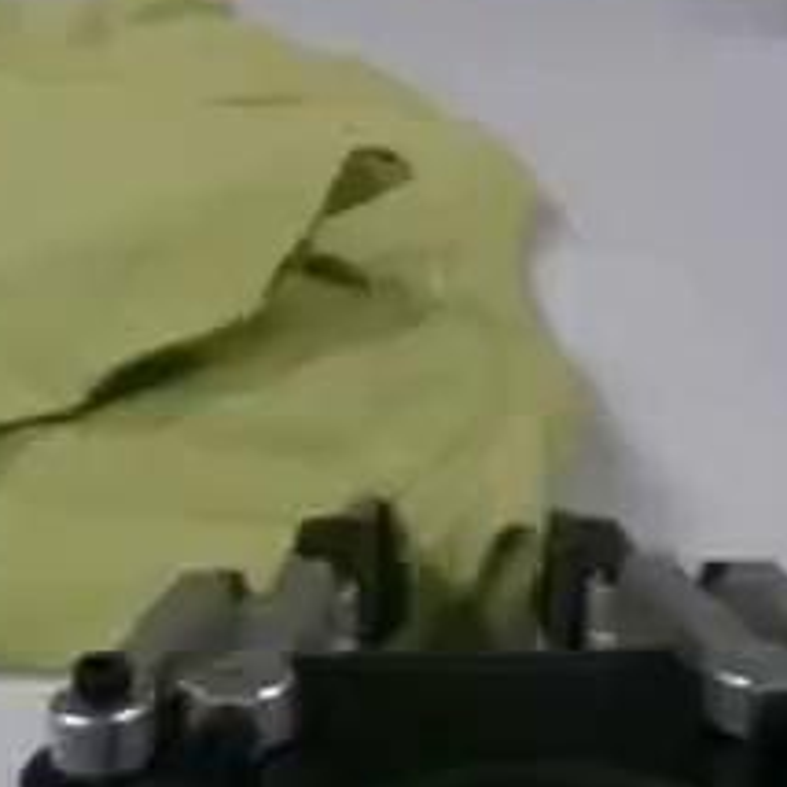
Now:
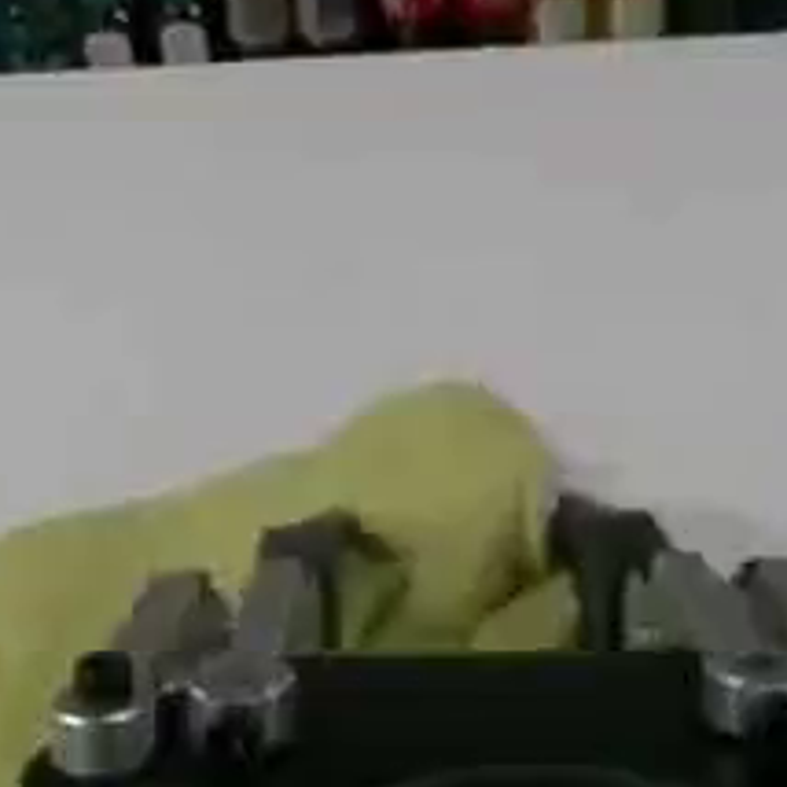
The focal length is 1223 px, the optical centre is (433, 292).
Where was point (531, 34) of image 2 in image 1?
hidden
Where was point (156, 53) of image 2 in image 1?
out of view
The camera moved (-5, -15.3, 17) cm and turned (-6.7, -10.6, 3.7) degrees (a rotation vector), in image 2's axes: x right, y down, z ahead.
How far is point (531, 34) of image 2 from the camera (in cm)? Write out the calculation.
Same point in image 1: hidden, so can't triangulate
Estimated depth ≈ 115.5 cm
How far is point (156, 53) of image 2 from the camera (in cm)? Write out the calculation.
Same point in image 1: out of view, so can't triangulate
Estimated depth ≈ 119.4 cm
